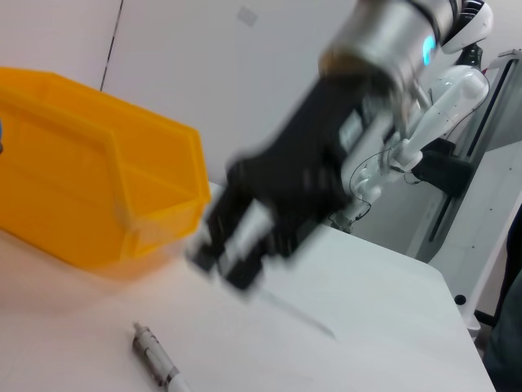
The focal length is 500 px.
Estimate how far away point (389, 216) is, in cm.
221.0
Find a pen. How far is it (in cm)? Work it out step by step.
Position in the image: (156, 358)
Edges: (147, 368), (166, 354)
Span in the image = sqrt((166 - 147)^2 + (368 - 354)^2) = 24 px
Real span: about 1.4 cm
Distance = focal length * real span / span in the image = 500 * 1.4 / 24 = 29.2 cm
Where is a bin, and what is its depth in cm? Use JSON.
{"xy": [90, 192], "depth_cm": 37.3}
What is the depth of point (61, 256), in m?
0.402
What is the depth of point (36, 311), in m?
0.332
